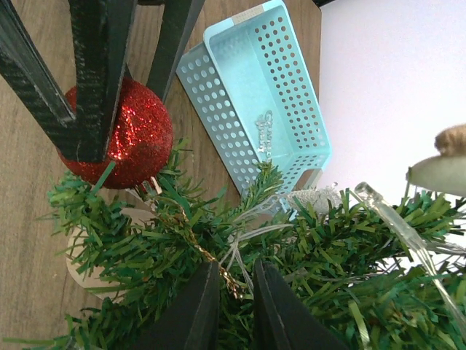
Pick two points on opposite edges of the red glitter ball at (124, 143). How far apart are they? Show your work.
Actual size ≈ 4.5 cm
Edges: (91, 182), (161, 102)
Size in pixels = √((161 - 91)² + (182 - 102)²) = 106 px
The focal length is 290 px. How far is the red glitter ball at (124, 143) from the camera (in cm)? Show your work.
Distance = focal length · actual size / size in pixels = 290 · 4.5 / 106 = 12.3 cm
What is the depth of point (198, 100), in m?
0.401
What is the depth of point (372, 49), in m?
0.663
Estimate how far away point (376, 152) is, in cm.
63.3
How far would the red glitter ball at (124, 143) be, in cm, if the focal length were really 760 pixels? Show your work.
Distance = focal length · actual size / size in pixels = 760 · 4.5 / 106 = 32.3 cm
